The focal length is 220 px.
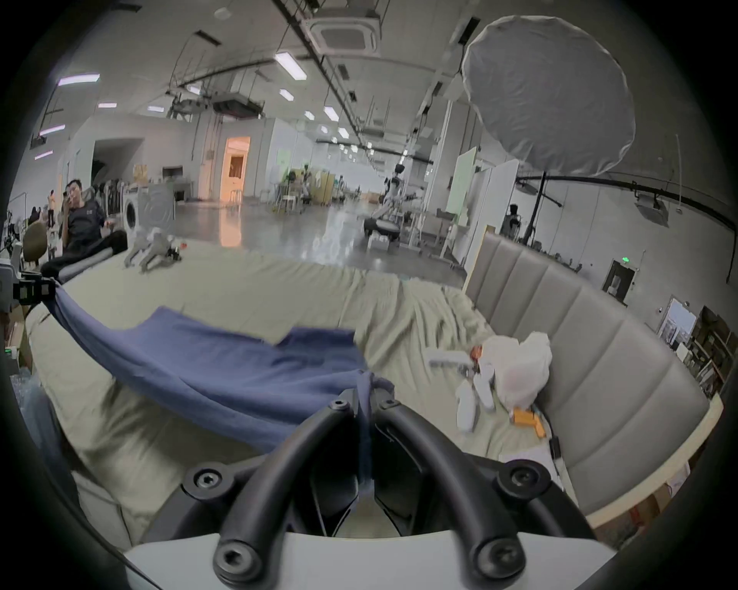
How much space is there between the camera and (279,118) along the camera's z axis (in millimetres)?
5086

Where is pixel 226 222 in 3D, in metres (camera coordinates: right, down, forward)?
(-2.891, -1.475, 3.680)

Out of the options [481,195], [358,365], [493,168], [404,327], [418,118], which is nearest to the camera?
[358,365]

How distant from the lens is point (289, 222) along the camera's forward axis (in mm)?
4322

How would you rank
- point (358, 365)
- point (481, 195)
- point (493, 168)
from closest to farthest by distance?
point (358, 365) < point (493, 168) < point (481, 195)

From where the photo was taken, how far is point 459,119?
422.0cm

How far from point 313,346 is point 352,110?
827.9 cm

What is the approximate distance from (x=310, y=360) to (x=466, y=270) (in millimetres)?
3231

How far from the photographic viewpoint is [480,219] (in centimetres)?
287.5

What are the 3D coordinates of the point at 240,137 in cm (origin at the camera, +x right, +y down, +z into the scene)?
(-418.3, -511.3, 503.3)

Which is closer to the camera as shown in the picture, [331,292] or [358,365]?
[358,365]

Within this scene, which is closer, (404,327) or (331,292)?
(404,327)

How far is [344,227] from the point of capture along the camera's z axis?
15.111ft

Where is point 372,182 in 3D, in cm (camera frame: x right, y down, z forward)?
(9.6, -363.7, 641.8)

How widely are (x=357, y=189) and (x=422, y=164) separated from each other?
2.26 m

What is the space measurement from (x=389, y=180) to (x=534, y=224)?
3160mm

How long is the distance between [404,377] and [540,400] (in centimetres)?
40.4

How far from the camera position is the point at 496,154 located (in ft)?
16.17

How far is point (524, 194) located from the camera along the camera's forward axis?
6.51 metres

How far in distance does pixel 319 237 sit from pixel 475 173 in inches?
122.10

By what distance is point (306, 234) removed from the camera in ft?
12.13

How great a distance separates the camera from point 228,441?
26.3 cm
